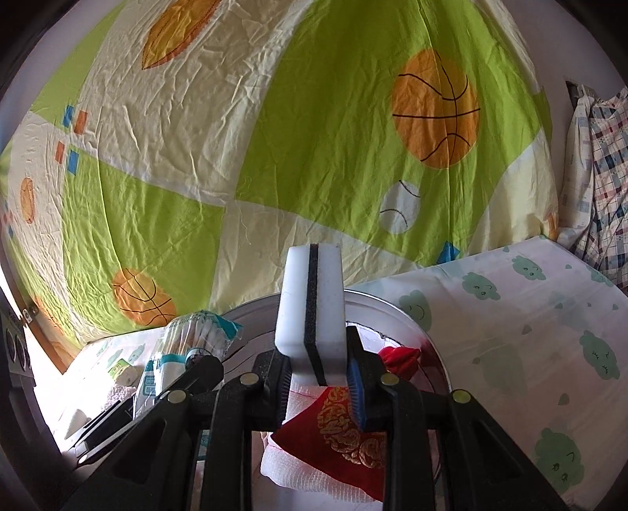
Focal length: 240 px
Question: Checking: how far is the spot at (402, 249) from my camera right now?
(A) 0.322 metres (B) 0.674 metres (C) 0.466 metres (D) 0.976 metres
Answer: A

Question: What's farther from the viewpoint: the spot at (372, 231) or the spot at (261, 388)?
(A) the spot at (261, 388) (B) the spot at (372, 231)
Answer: B

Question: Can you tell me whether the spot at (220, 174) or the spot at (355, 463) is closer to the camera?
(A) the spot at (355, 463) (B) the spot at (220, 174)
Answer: A

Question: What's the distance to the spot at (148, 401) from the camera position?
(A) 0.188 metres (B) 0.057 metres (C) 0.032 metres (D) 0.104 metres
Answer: D

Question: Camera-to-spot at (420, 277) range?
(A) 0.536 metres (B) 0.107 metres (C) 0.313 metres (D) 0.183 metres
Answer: C

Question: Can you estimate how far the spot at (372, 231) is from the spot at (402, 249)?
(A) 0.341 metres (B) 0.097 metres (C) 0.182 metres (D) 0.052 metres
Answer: D

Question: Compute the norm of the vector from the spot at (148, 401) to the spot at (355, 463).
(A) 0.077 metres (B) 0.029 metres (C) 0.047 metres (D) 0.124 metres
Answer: D

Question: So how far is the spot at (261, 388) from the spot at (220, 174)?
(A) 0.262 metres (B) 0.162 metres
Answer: A

